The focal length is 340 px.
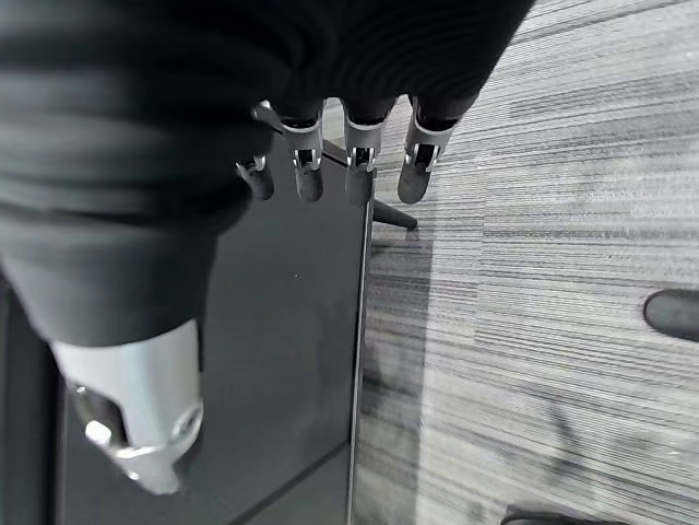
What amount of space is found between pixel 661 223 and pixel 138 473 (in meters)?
0.636

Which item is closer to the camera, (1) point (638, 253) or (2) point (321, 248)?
(2) point (321, 248)

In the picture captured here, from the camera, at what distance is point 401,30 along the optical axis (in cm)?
6.2

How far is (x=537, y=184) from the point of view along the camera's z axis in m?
0.555

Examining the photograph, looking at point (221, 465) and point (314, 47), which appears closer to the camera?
point (314, 47)

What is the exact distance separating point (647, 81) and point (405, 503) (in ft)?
2.614

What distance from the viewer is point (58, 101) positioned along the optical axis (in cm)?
4.4

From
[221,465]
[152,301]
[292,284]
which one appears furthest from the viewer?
[292,284]

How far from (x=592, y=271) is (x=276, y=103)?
58.2 centimetres

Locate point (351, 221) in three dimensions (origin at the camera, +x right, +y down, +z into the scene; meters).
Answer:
(0.022, -0.071, 0.432)

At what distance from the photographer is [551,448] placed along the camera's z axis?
1.735ft

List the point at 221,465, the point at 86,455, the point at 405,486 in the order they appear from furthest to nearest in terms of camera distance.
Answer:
the point at 405,486
the point at 221,465
the point at 86,455

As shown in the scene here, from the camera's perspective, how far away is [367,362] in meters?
0.727

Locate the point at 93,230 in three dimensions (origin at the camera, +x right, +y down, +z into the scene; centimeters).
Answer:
(-3.7, -0.7, 5.3)

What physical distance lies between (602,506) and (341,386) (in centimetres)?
42.7

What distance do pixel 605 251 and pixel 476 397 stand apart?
302 mm

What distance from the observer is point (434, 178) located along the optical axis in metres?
0.658

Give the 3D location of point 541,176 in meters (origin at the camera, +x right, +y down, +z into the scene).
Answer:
(0.332, -0.162, 0.552)

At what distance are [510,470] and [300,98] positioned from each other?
663mm

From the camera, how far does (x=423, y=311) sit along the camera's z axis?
659mm

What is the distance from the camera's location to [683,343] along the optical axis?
0.447m

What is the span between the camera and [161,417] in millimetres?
69

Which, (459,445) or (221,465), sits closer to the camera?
(221,465)
